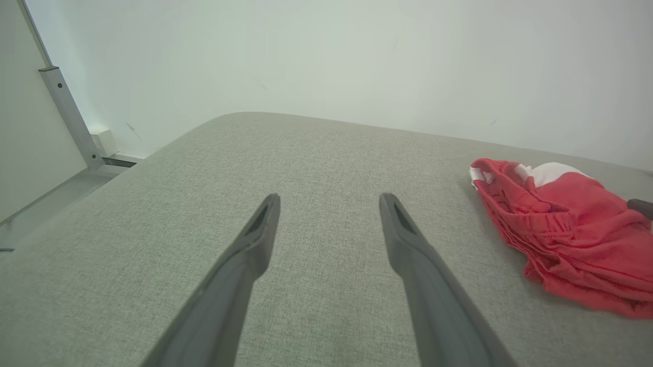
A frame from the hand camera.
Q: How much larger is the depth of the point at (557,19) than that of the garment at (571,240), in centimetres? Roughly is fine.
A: 28 centimeters.
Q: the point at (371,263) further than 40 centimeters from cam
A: No.
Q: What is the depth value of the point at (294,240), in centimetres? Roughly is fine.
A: 23 centimeters.
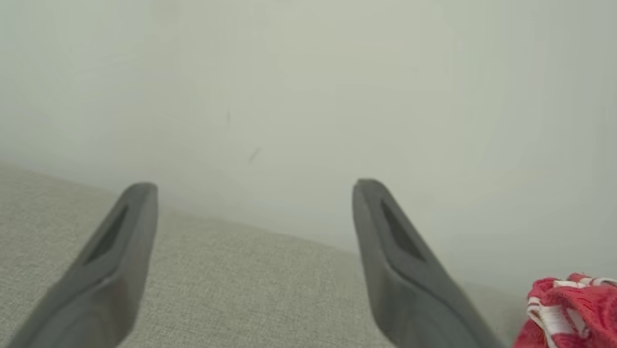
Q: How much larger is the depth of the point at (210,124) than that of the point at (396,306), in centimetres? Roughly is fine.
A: 43 centimeters.
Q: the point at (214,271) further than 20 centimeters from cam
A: Yes.
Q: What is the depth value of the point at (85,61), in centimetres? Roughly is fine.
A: 51 centimeters.
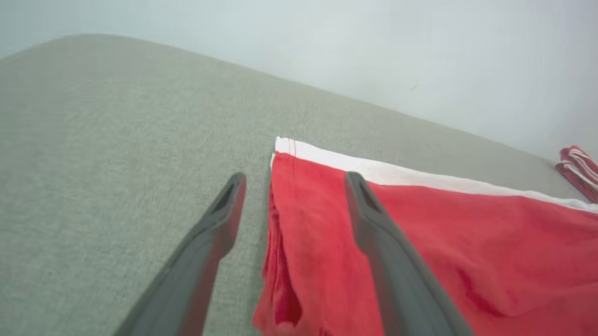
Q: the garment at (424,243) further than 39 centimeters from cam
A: No.
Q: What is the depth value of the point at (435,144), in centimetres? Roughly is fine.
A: 34 centimeters.
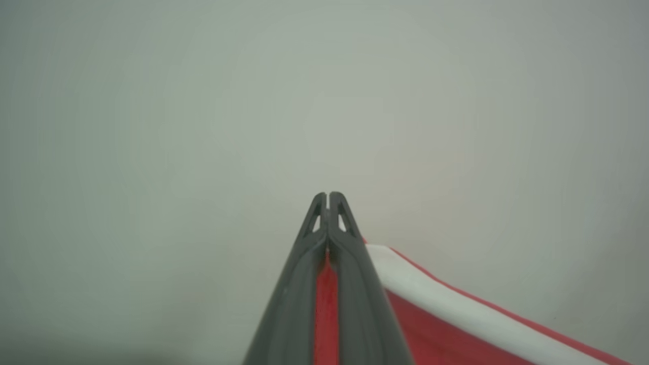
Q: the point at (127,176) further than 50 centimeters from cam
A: No.
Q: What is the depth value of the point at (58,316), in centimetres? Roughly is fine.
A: 35 centimeters.
